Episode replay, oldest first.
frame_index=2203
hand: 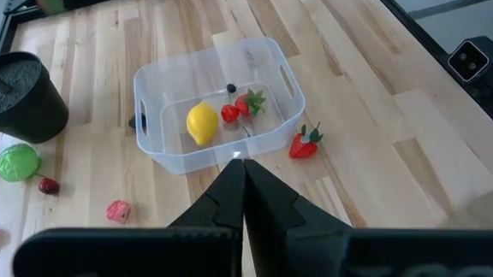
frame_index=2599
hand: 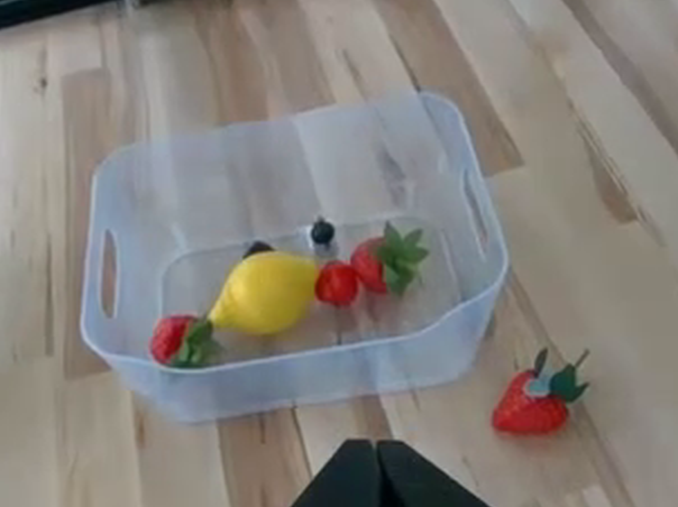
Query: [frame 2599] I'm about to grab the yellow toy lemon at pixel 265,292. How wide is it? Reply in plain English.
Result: That'd be about 4.9 cm.
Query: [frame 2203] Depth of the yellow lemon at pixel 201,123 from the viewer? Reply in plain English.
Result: Its depth is about 35.8 cm.
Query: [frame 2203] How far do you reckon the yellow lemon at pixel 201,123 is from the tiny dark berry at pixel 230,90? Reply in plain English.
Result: The distance is about 8.4 cm.
